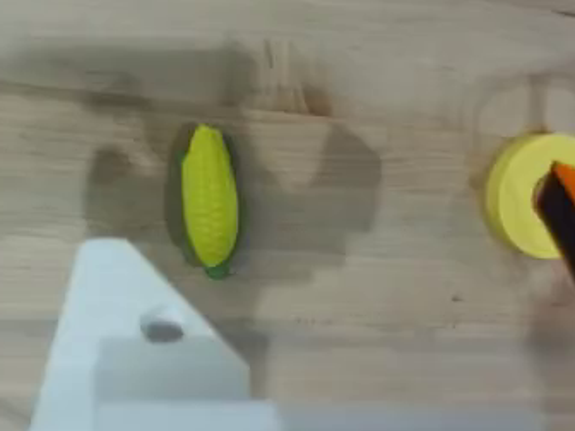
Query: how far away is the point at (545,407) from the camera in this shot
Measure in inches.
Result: Approx. 18.9 inches.
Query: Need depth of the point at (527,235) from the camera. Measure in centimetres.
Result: Approx. 45.2 centimetres.
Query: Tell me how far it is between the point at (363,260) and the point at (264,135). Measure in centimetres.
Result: Approx. 11.0 centimetres.
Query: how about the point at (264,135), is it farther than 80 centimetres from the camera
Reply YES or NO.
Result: NO.
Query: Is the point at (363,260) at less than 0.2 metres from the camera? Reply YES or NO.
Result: NO.
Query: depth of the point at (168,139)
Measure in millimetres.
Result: Approx. 394 millimetres.
